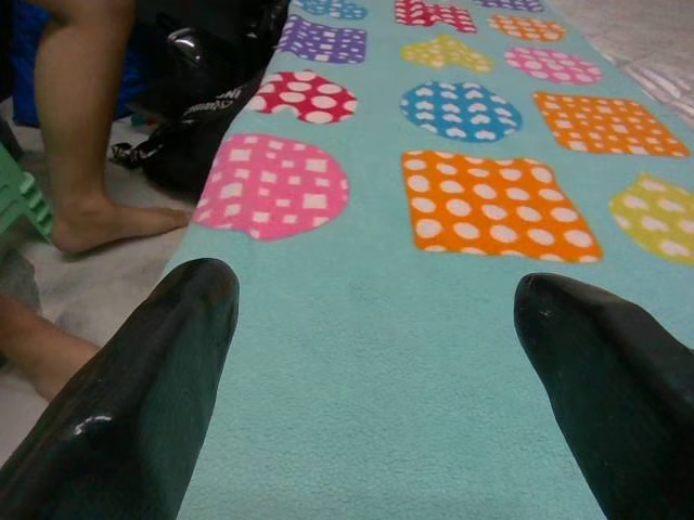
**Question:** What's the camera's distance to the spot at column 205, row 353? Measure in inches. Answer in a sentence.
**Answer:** Looking through the camera, the spot at column 205, row 353 is about 3.2 inches away.

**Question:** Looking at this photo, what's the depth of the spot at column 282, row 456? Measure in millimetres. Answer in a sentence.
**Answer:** Relative to the camera, the spot at column 282, row 456 sits at a depth of 197 millimetres.

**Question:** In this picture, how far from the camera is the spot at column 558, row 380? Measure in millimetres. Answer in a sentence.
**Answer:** Measured from the camera, the spot at column 558, row 380 is 85 millimetres away.

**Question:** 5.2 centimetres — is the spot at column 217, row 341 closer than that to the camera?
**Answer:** No

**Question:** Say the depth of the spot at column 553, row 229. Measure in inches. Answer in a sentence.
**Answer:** Measured from the camera, the spot at column 553, row 229 is 13.3 inches away.

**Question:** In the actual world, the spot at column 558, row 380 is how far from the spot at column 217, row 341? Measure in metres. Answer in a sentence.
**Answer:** The direct distance between the spot at column 558, row 380 and the spot at column 217, row 341 works out to 0.067 metres.

